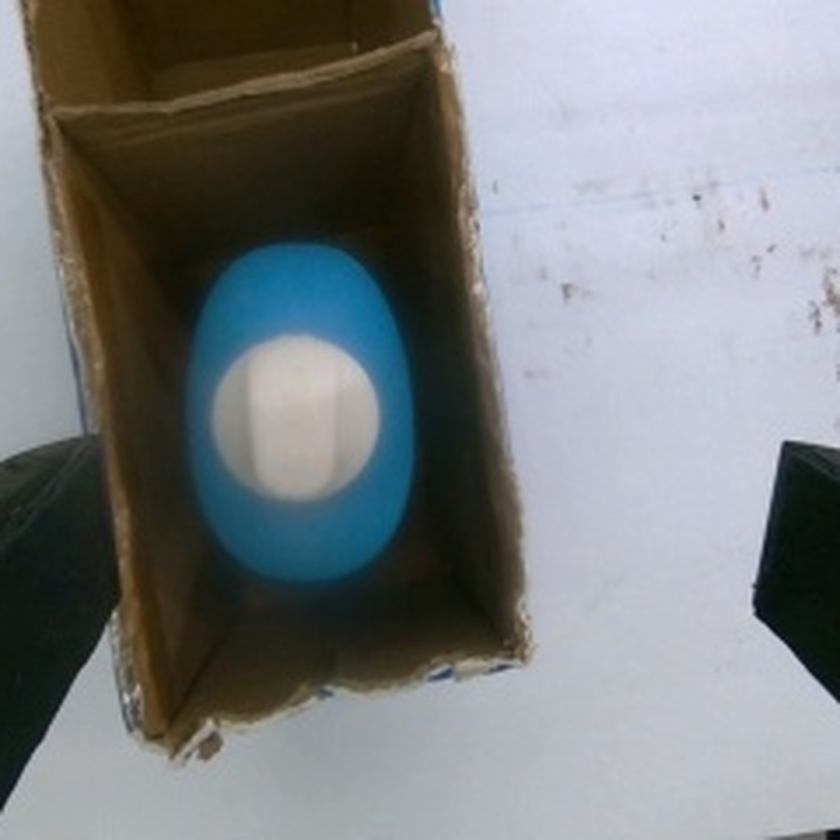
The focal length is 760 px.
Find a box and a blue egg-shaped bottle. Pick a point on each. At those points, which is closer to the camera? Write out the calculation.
Box: at (250, 120), depth ≈ 20.1 cm
Blue egg-shaped bottle: at (299, 376), depth ≈ 14.7 cm
Depths: 14.7 < 20.1
Closer to the camera: blue egg-shaped bottle
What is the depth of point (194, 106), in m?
0.187
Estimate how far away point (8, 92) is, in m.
0.353
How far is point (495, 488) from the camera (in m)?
0.183
